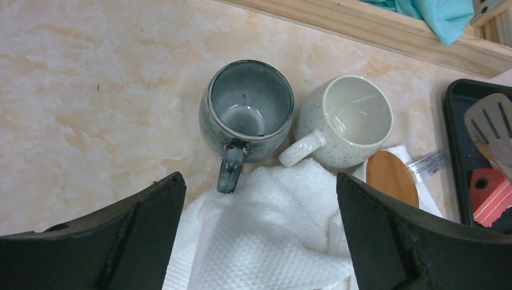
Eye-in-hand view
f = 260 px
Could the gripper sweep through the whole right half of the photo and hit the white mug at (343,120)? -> yes
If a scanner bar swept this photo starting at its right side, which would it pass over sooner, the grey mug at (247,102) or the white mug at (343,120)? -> the white mug
